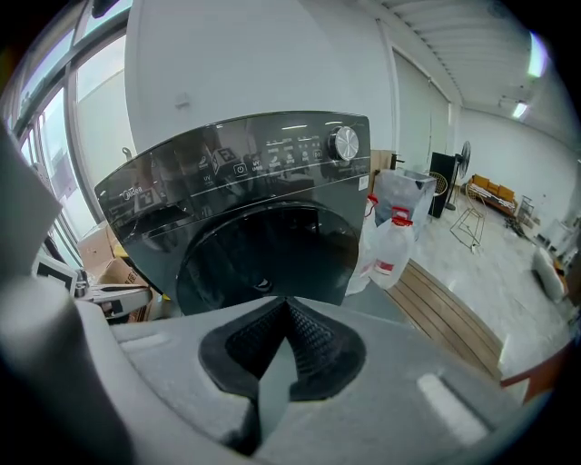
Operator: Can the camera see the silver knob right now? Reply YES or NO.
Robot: YES
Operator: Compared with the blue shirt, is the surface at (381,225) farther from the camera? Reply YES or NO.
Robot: I can't find the blue shirt in this picture.
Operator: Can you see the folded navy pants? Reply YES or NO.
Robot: NO
